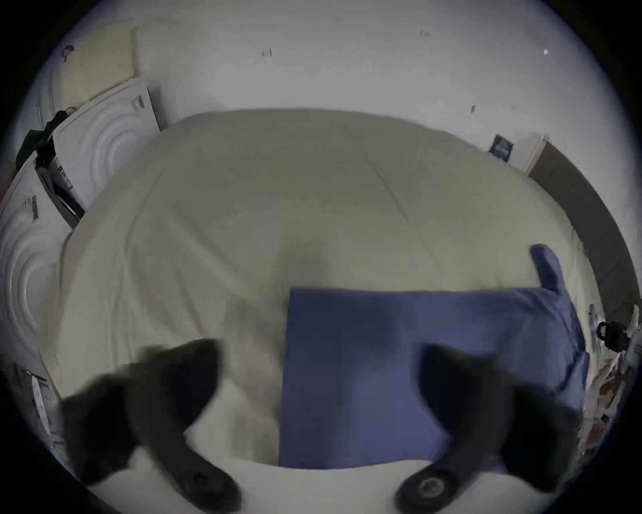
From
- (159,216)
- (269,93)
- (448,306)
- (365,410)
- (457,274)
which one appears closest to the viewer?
(365,410)

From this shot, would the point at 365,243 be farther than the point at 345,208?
No

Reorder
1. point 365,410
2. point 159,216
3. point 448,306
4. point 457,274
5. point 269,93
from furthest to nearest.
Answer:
point 269,93 → point 159,216 → point 457,274 → point 448,306 → point 365,410

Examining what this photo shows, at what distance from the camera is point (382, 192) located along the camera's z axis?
262 millimetres

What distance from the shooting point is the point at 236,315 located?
152mm

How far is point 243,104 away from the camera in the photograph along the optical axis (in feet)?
2.110

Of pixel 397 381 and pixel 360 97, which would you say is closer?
pixel 397 381

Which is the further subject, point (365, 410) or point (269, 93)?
point (269, 93)

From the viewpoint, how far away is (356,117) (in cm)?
54.4

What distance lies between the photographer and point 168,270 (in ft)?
0.559

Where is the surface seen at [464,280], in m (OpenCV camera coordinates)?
(0.170, 0.027, 0.183)

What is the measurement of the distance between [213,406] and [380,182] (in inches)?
13.69

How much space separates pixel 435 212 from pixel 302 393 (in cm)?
28.3

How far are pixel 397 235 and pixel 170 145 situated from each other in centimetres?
66.9

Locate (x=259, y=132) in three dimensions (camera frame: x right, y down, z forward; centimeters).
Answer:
(-15.6, -31.8, 39.8)

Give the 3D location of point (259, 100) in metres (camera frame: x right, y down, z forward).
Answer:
(-0.281, -0.714, 0.636)

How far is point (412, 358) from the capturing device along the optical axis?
0.449 ft

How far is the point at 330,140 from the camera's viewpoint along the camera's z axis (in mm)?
373

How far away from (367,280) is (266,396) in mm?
136

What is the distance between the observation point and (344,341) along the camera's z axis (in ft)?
0.476

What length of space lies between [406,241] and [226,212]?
22.7cm

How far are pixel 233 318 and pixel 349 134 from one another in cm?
47.5

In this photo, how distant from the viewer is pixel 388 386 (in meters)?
0.124
